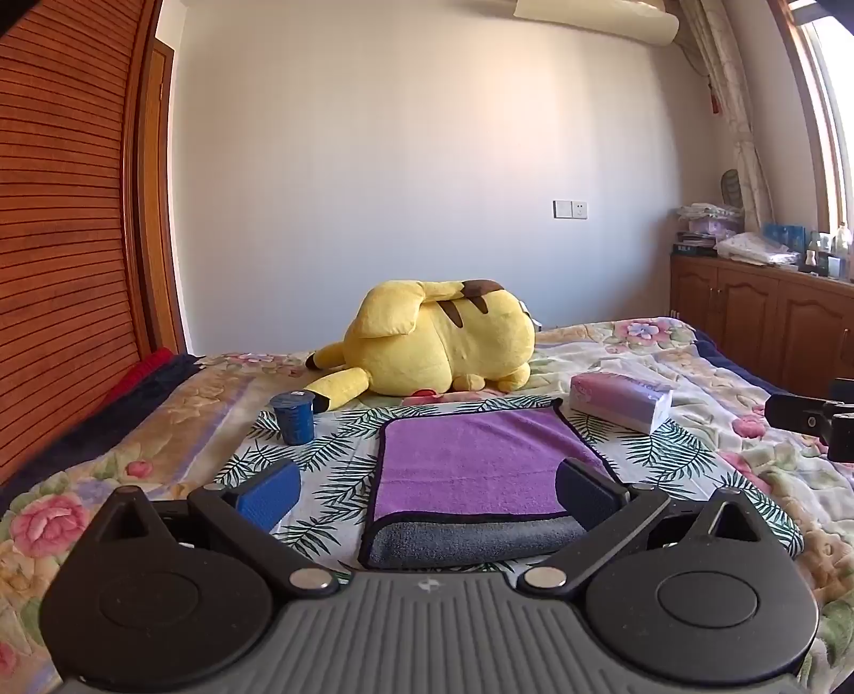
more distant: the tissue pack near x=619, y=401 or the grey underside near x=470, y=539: The tissue pack.
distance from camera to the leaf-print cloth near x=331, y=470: 47.8 centimeters.
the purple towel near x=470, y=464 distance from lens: 47.1 centimeters.
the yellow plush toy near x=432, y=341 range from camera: 73.2 centimeters.
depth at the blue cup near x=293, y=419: 52.5 centimeters.
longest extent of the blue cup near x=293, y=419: 7.8 centimeters.
